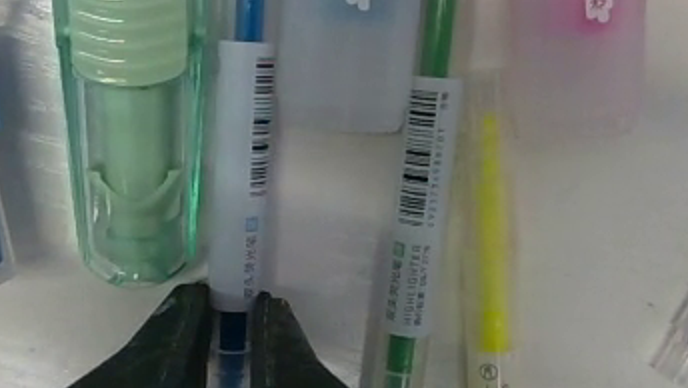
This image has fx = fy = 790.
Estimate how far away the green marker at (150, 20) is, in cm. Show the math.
Actual span: about 2.5 cm
Edge pixels: (55, 20), (205, 20)
Span in the image = 205 - 55 = 150 px
Distance = focal length * actual span / span in the image = 790 * 2.5 / 150 = 13.2 cm
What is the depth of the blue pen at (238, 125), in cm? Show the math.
Actual span: about 1.0 cm
Edge pixels: (215, 124), (273, 127)
Span in the image = sqrt((273 - 215)^2 + (127 - 124)^2) = 58 px
Distance = focal length * actual span / span in the image = 790 * 1.0 / 58 = 13.6 cm
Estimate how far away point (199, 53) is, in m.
0.134
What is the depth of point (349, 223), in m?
0.151
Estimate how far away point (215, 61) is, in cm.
13.8
